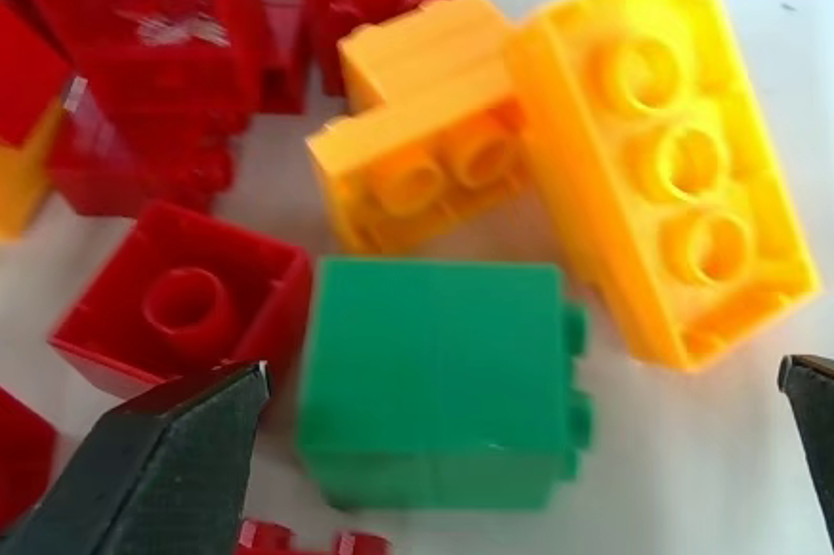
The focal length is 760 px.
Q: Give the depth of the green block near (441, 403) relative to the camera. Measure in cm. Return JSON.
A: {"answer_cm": 10.3}
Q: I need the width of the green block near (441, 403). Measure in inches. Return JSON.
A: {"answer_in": 1.5}
